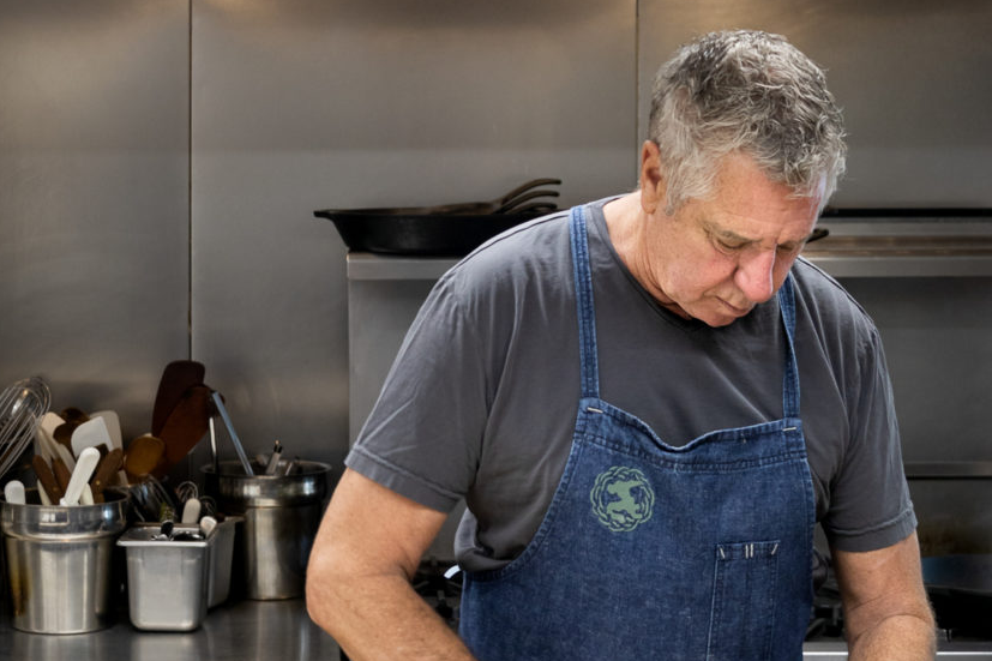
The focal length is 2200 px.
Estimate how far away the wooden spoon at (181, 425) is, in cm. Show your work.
Opposite edges: (170, 372), (169, 468)
Actual size parallel to the image plane ≈ 18.4 cm
Size in the image = √((170 − 169)² + (468 − 372)²) = 96 px
Depth = focal length × actual size ÷ size in the image = 2200 × 18.4 ÷ 96 = 421.7 cm
